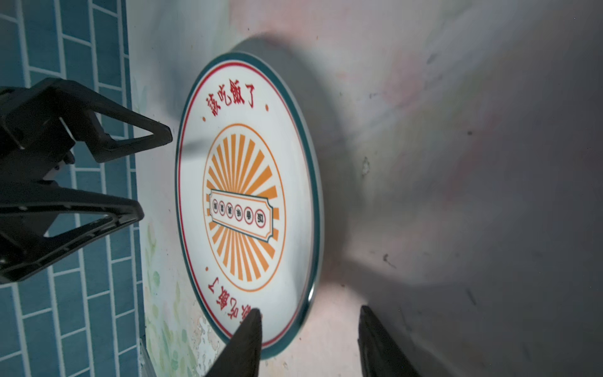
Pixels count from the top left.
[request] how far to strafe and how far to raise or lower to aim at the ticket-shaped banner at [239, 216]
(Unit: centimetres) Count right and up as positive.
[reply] (-4.8, 0.6)
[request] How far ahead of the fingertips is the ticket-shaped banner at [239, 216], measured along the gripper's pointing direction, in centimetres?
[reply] 6.8
